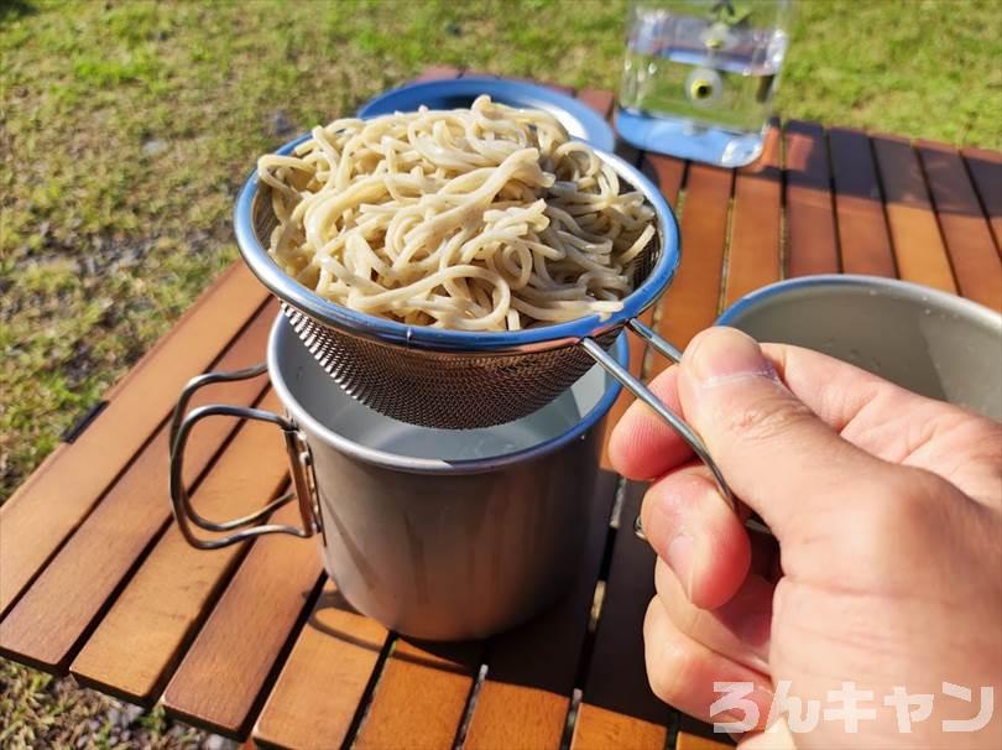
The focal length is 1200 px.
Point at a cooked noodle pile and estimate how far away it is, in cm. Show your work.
Location: (458, 219)
Endpoints: (272, 201), (651, 238)
Apparent size = sqrt((651 - 272)^2 + (238 - 201)^2) = 381 px
Actual size: about 10.2 cm
Depth = focal length * actual size / apparent size = 1200 * 10.2 / 381 = 32.1 cm
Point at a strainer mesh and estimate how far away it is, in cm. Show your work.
Location: (439, 373)
Endpoints: (298, 336), (569, 384)
Apparent size = sqrt((569 - 298)^2 + (384 - 336)^2) = 275 px
Actual size: about 7.2 cm
Depth = focal length * actual size / apparent size = 1200 * 7.2 / 275 = 31.4 cm
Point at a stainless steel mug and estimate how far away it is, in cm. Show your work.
Location: (419, 498)
Endpoints: (171, 446), (586, 527)
Apparent size = sqrt((586 - 171)^2 + (527 - 446)^2) = 423 px
Actual size: about 11.8 cm
Depth = focal length * actual size / apparent size = 1200 * 11.8 / 423 = 33.5 cm
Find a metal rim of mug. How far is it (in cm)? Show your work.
Location: (413, 462)
Endpoints: (280, 400), (591, 427)
Apparent size = sqrt((591 - 280)^2 + (427 - 400)^2) = 312 px
Actual size: about 8.1 cm
Depth = focal length * actual size / apparent size = 1200 * 8.1 / 312 = 31.2 cm
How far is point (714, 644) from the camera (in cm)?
31.2
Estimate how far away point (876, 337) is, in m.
0.320
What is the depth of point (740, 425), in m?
0.273
